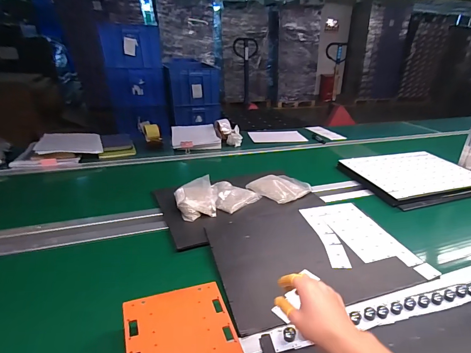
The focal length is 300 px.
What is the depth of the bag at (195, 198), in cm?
92.7
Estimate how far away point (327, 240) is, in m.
0.837
